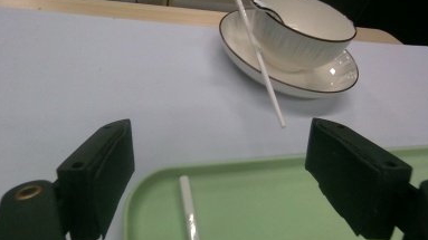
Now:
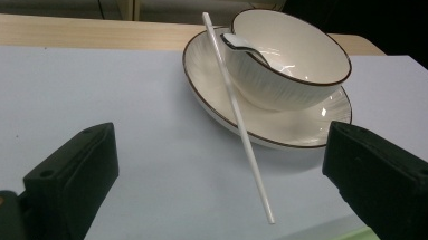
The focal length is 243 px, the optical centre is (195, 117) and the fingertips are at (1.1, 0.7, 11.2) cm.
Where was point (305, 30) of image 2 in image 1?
[320, 7]
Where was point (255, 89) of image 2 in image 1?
[275, 47]
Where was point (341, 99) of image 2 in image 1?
[349, 63]
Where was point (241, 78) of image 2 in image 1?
[265, 39]
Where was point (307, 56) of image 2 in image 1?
[321, 25]
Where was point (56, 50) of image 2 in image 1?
[122, 20]
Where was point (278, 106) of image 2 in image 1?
[294, 62]
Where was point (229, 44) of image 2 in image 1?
[257, 4]
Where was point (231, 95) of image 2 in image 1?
[256, 51]
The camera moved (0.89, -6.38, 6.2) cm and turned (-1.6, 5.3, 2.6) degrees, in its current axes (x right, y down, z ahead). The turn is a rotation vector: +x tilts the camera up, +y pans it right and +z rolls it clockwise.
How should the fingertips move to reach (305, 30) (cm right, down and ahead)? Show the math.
Same point in image 1: (320, 7)
Lens distortion: small
Without the rotation = (320, 7) rotated by (1.6, -5.3, -2.6) degrees = (289, -2)
Disparity in y = -2 - 30 = -32 px
Pixels from centre = -2 - 117 = -119 px
Depth = (focal length × move down - pixels from centre × move ahead) / disparity = (243 × (-6.38) - (-119) × 6.2) / (-32) = (-1550.34 - (-737.8)) / (-32) = -812.54 / (-32) = 25.4 cm
Right of the camera = (x - centre x) × depth / focal length = (305 - 195) × 25.4 / 243 = 11.5 cm
Down from the camera = (y - centre y) × depth / focal length = (30 - 117) × 25.4 / 243 = -9.1 cm
Offset = (right, down, depth) - fingertips = (11.5, -9.1, 25.4) - (1.1, 0.7, 11.2) = (10.4, -9.8, 14.2) cm
If I closed now, would that point be between the fingertips? no
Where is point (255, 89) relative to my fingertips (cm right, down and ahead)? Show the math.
Same point in image 1: (275, 47)
Lens distortion: small
Without the rotation = (275, 47) rotated by (1.6, -5.3, -2.6) degrees = (248, 38)
Disparity in y = 38 - 89 = -51 px
Pixels from centre = 38 - 117 = -79 px
Depth = (focal length × move down - pixels from centre × move ahead) / disparity = (243 × (-6.38) - (-79) × 6.2) / (-51) = (-1550.34 - (-489.8)) / (-51) = -1060.54 / (-51) = 20.8 cm
Right of the camera = (x - centre x) × depth / focal length = (255 - 195) × 20.8 / 243 = 5.1 cm
Down from the camera = (y - centre y) × depth / focal length = (89 - 117) × 20.8 / 243 = -2.4 cm
Offset = (right, down, depth) - fingertips = (5.1, -2.4, 20.8) - (1.1, 0.7, 11.2) = (4.0, -3.1, 9.6) cm
If I closed now, would that point be between the fingertips? no
